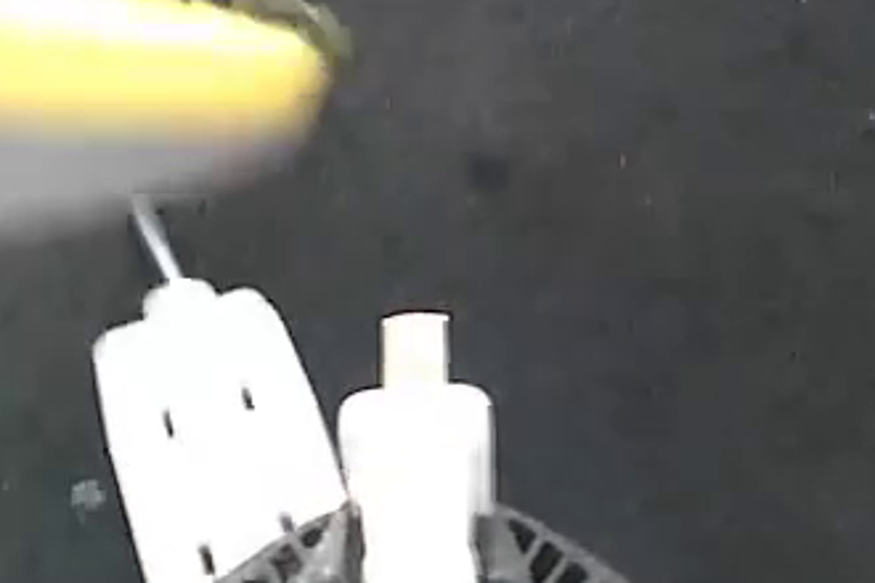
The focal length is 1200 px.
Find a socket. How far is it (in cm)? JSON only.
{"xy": [213, 435], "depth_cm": 17.6}
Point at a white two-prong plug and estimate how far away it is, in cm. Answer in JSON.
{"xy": [417, 568], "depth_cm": 11.8}
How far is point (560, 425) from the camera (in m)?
0.193
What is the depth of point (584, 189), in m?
0.205
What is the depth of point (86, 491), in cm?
19.1
